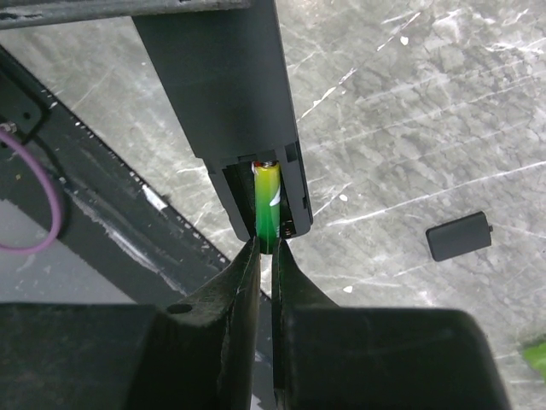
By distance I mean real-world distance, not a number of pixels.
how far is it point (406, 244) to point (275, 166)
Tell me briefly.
Going straight from point (406, 244) to point (275, 166) covers 256 millimeters.
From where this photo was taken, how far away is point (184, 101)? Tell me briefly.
Along the camera's viewing axis, point (184, 101) is 100 millimeters out.
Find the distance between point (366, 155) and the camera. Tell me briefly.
The distance between the lens and point (366, 155) is 306 millimeters.
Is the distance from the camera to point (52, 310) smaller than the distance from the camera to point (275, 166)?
yes
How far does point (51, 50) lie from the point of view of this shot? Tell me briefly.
In camera coordinates, point (51, 50) has a depth of 285 millimeters.
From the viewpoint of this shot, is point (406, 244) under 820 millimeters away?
yes
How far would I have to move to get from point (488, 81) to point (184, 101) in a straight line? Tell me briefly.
The straight-line distance between point (488, 81) and point (184, 101) is 279 millimeters.
